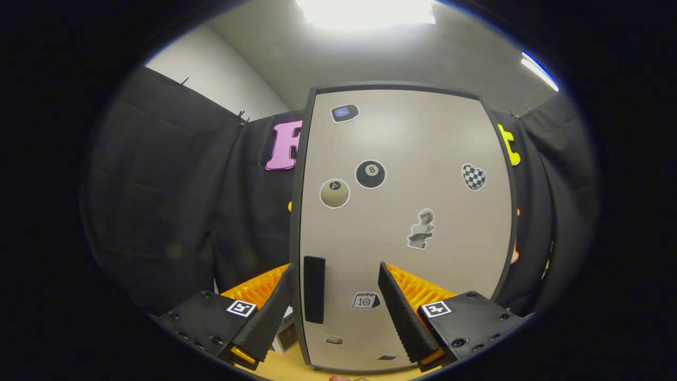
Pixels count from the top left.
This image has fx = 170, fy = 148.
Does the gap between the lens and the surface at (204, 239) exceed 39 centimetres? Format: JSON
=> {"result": true}
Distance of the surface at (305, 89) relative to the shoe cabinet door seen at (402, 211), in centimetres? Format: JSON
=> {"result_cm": 219.7}
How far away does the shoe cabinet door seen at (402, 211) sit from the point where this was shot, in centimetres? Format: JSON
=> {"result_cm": 23.6}
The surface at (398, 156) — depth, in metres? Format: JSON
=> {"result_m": 0.250}
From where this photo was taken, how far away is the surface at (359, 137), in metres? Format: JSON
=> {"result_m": 0.267}
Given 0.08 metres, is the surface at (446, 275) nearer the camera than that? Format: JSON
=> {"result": false}
